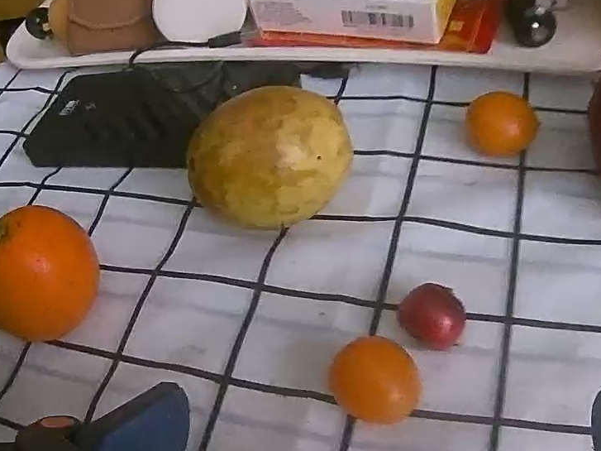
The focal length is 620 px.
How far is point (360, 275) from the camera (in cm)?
23.1
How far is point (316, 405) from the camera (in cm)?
19.8
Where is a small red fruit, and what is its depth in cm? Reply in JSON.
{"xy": [430, 311], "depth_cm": 20.1}
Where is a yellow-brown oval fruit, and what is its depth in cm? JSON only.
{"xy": [274, 154], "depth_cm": 21.7}
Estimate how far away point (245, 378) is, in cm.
20.6
